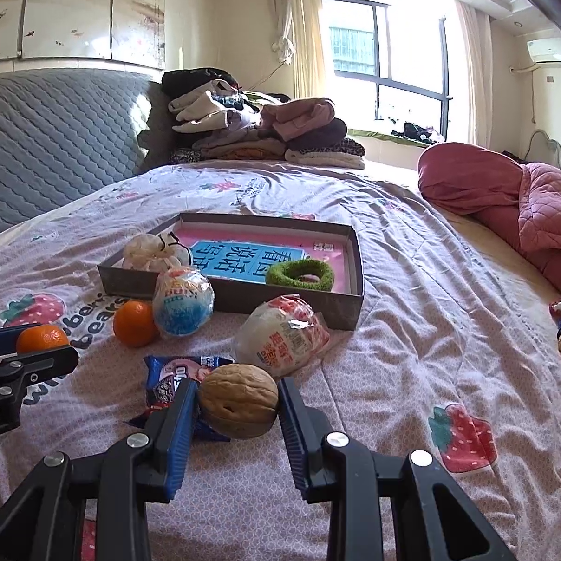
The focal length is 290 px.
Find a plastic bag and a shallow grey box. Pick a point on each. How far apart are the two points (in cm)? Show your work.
Plastic bag: pixel (283, 332), depth: about 18.9 cm
Shallow grey box: pixel (235, 296), depth: about 27.4 cm
Difference across the image: about 4.4 cm
Depth difference = 27.4 - 18.9 = 8.5 cm
Distance = sqrt(difference across the image^2 + depth difference^2) = sqrt(4.4^2 + 8.5^2) = 9.6 cm
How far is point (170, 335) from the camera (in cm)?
22.7
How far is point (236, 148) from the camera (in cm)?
125.7
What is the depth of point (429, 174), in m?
0.690
